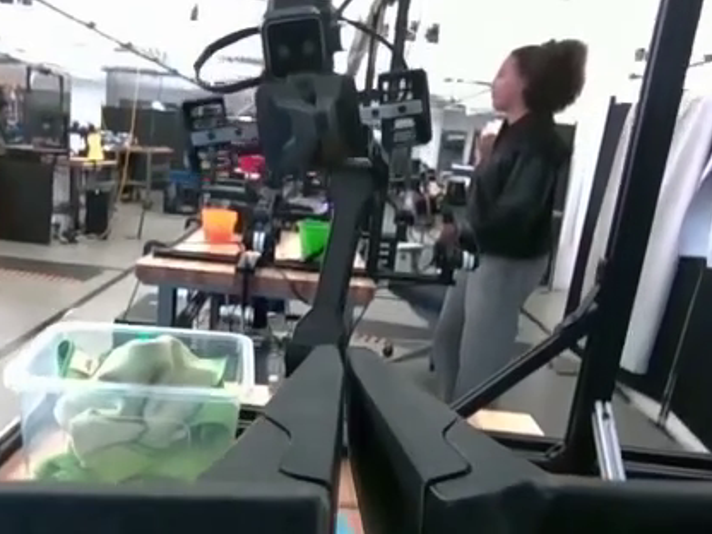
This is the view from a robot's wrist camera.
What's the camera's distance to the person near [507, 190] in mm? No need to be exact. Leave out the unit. 1935
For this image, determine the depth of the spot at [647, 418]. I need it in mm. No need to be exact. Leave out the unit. 3315
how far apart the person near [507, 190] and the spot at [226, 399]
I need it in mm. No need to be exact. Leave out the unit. 1571
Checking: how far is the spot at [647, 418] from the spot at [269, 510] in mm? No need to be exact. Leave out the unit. 3773
